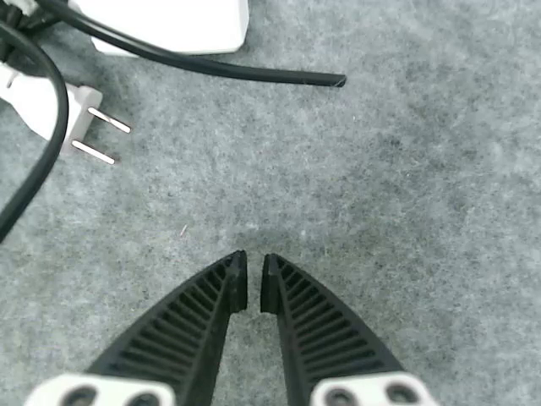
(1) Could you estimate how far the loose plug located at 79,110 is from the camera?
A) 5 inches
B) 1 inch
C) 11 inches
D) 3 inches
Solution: A
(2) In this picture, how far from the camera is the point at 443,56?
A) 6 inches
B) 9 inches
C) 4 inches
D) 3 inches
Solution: A
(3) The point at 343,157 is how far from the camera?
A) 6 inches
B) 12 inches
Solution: A
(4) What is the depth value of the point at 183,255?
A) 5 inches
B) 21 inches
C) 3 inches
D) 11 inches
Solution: A
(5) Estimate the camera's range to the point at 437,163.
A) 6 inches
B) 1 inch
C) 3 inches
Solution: A
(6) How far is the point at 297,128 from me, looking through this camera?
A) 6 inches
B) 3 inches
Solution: A
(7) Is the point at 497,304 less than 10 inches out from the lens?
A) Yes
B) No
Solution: A
